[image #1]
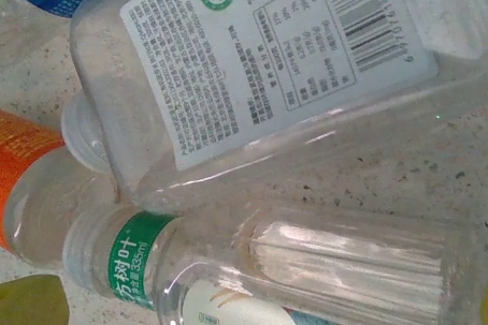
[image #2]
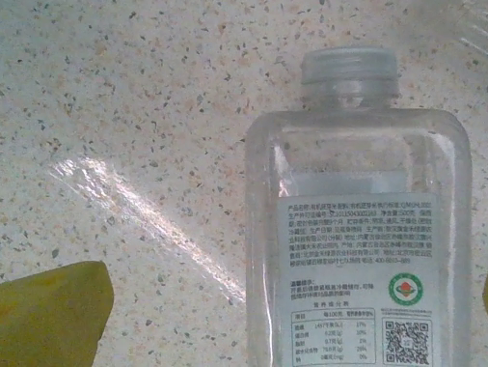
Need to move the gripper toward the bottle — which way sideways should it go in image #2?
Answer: right
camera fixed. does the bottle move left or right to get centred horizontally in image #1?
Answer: right
